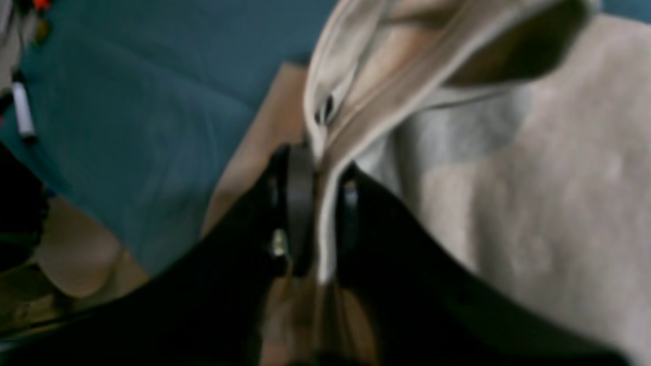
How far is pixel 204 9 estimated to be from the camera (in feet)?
0.777

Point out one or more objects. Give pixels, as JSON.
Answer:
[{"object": "T-shirt", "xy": [523, 204]}]

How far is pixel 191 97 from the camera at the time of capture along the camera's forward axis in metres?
0.234

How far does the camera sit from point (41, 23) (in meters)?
0.348

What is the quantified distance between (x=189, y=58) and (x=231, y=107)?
65mm

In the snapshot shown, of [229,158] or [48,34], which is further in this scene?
[48,34]

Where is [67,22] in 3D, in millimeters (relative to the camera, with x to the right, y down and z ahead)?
(-282, -175, 327)

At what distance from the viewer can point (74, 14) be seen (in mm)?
323

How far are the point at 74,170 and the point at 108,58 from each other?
114mm

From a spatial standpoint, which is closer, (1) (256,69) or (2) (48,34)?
(1) (256,69)

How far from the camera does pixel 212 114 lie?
0.731ft

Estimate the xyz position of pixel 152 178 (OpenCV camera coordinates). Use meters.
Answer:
(-0.139, -0.004, 0.245)

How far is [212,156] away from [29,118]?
284 millimetres

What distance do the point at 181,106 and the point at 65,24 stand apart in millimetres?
225

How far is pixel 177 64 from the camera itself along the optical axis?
244 mm

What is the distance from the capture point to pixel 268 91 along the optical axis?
20.1 cm

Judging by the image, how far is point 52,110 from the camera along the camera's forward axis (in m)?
0.324
